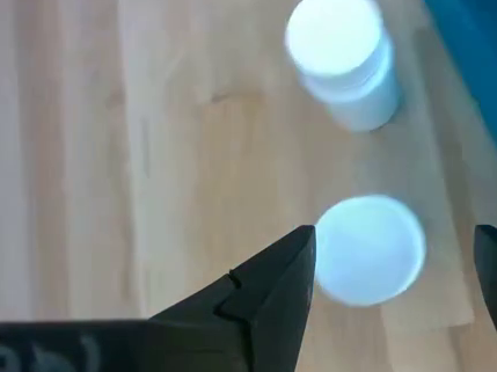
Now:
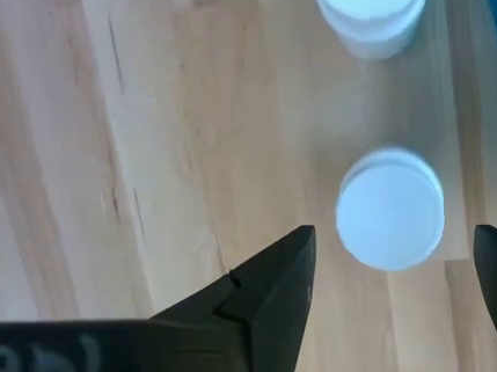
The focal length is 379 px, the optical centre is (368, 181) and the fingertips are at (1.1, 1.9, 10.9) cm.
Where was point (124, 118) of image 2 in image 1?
[146, 197]
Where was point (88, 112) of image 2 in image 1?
[117, 194]
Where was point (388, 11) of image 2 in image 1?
[352, 66]
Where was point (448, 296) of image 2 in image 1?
[457, 368]
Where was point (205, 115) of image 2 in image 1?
[215, 190]
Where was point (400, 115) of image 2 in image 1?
[392, 181]
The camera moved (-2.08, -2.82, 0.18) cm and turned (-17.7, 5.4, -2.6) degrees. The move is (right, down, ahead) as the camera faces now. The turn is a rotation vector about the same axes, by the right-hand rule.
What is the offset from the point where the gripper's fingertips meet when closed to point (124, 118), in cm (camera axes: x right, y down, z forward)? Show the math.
Match in image 1: (146, 197)
Lens distortion: small
With the camera's turn undone = (146, 197) rotated by (17.7, -5.4, 2.6) degrees = (86, 62)
Disparity in y = 62 − 118 = -56 px
Pixels from centre = 62 − 181 = -119 px
Depth = (focal length × move down − pixels from centre × move ahead) ÷ disparity = (379 × (-2.82) − (-119) × 0.18) ÷ (-56) = (-1068.78 − (-21.42)) ÷ (-56) = -1047.36 ÷ (-56) = 18.7 cm
Right of the camera ≈ -12.2 cm
Down from the camera ≈ -3.2 cm
Offset = (right, down, depth) − fingertips = (-12.2, -3.2, 18.7) − (1.1, 1.9, 10.9) = (-13.3, -5.1, 7.8) cm
If I closed now, would that point be between the fingertips? no
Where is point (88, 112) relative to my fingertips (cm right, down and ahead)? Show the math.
Match in image 1: (117, 194)
Lens distortion: small
With the camera's turn undone = (117, 194) rotated by (17.7, -5.4, 2.6) degrees = (51, 57)
Disparity in y = 57 − 112 = -55 px
Pixels from centre = 57 − 181 = -124 px
Depth = (focal length × move down − pixels from centre × move ahead) ÷ disparity = (379 × (-2.82) − (-124) × 0.18) ÷ (-55) = (-1068.78 − (-22.32)) ÷ (-55) = -1046.46 ÷ (-55) = 19.0 cm
Right of the camera ≈ -14.2 cm
Down from the camera ≈ -3.5 cm
Offset = (right, down, depth) − fingertips = (-14.2, -3.5, 19.0) − (1.1, 1.9, 10.9) = (-15.3, -5.4, 8.1) cm
If I closed now, would that point be between the fingertips? no
